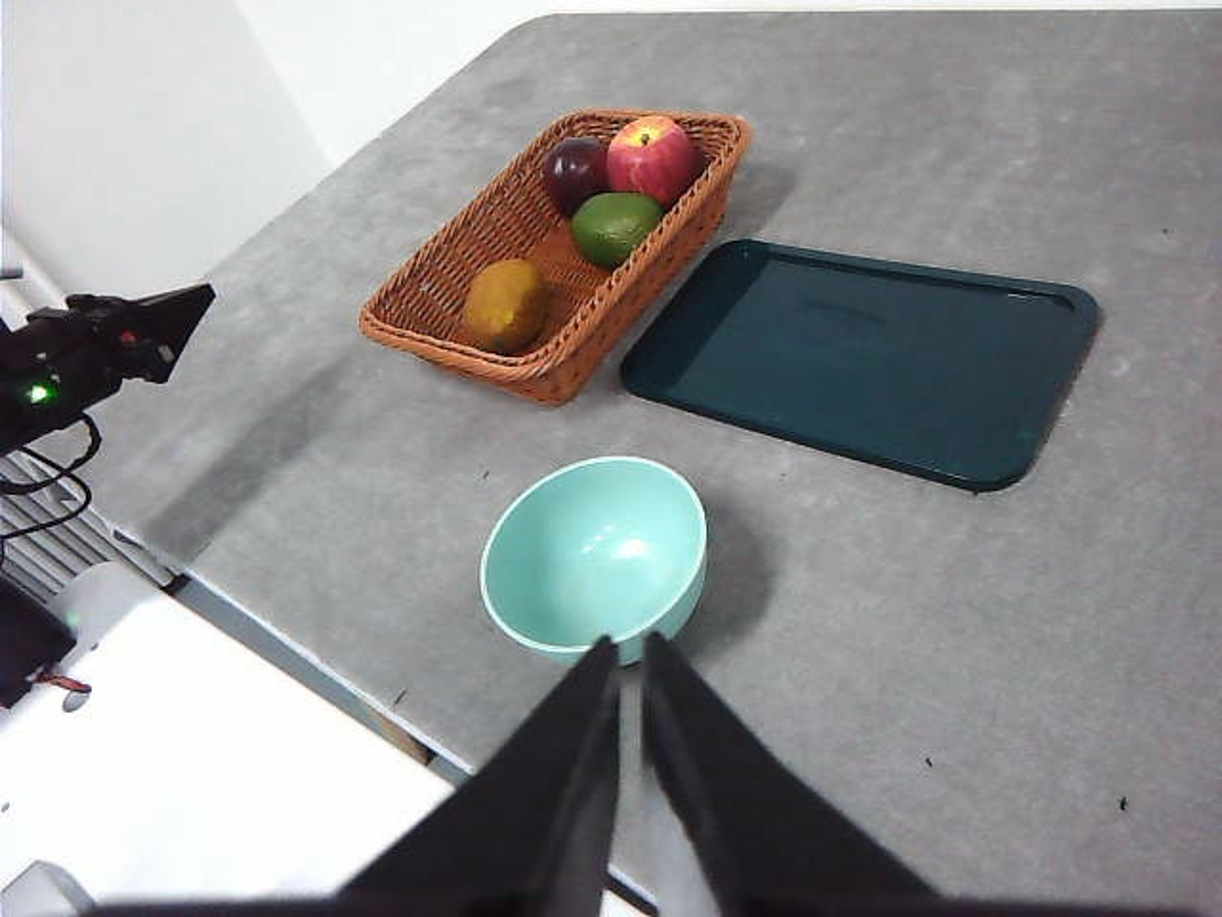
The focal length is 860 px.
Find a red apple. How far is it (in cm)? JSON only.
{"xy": [652, 153], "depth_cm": 63.3}
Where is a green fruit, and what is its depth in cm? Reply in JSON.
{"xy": [613, 224], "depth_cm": 62.2}
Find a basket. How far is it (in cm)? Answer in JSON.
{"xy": [510, 220], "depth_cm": 70.3}
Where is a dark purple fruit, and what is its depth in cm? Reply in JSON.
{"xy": [575, 167], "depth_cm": 67.5}
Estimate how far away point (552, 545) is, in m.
0.485
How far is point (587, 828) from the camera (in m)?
0.091
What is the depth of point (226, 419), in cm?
69.4
